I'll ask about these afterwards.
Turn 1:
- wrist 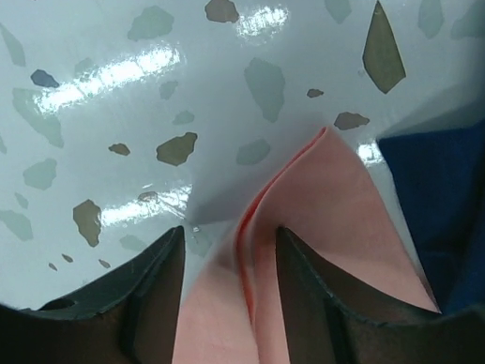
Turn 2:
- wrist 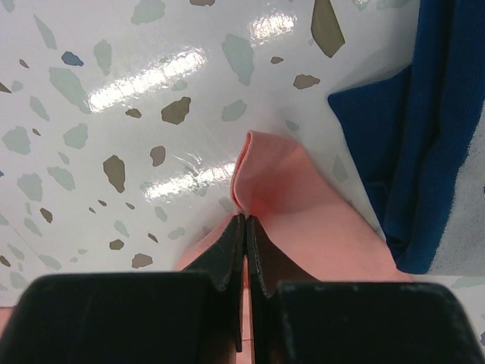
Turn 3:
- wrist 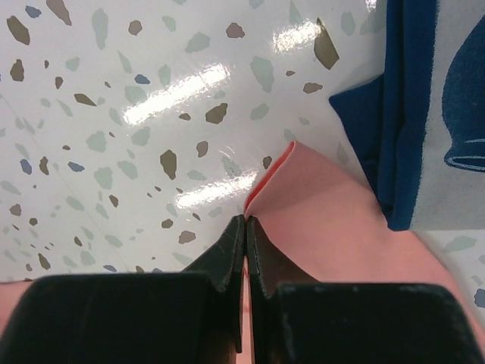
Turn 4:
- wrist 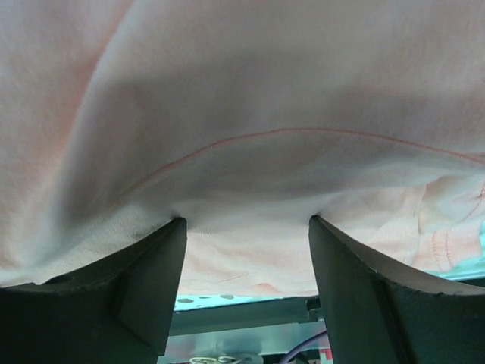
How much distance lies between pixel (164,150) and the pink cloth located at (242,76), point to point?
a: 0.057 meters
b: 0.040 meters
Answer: b: 0.040 meters
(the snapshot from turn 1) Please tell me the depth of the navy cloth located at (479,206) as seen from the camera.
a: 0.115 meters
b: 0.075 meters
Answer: a: 0.115 meters
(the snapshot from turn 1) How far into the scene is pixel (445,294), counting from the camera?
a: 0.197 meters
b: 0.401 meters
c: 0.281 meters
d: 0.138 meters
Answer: d: 0.138 meters
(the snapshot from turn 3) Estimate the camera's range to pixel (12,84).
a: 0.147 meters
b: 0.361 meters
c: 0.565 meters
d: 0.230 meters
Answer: d: 0.230 meters
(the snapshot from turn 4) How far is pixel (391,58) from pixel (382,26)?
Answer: 0.010 meters
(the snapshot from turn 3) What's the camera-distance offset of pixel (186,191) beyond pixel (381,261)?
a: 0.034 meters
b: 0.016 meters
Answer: a: 0.034 meters
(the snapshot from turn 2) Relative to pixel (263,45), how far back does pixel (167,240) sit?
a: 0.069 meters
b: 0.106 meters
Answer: a: 0.069 meters
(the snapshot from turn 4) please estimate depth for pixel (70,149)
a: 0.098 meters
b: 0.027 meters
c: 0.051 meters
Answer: a: 0.098 meters
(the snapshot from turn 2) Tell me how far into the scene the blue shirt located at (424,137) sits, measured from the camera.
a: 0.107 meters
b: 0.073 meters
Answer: a: 0.107 meters
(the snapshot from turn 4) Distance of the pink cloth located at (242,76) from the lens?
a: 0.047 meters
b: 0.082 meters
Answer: b: 0.082 meters
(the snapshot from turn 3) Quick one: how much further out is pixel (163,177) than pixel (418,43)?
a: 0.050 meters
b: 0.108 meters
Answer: b: 0.108 meters
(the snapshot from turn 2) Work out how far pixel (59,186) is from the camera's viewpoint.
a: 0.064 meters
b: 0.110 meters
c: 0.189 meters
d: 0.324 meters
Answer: c: 0.189 meters
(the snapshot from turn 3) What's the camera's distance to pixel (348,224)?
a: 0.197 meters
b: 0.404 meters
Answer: a: 0.197 meters
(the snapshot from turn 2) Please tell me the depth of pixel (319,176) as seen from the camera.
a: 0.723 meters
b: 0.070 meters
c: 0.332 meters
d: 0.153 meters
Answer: d: 0.153 meters
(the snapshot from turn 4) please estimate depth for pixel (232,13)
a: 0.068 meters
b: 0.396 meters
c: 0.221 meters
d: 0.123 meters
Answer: a: 0.068 meters
